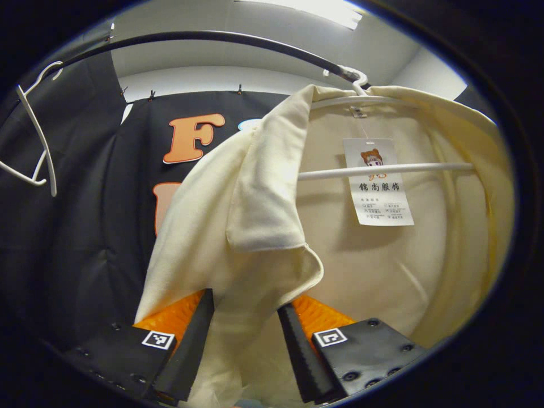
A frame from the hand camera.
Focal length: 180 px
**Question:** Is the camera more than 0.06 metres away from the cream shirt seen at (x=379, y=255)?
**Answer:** Yes

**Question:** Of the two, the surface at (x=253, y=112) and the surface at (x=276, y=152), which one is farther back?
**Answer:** surface at (x=253, y=112)

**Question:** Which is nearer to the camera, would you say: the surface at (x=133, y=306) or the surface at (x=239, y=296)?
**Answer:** surface at (x=239, y=296)

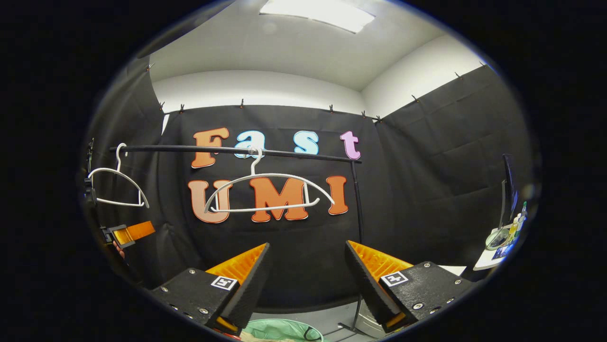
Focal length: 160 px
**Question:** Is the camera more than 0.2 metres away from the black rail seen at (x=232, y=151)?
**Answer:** Yes

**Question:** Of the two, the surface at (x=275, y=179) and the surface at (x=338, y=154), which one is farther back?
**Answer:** surface at (x=338, y=154)

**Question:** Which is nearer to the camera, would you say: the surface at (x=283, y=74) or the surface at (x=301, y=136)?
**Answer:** surface at (x=301, y=136)

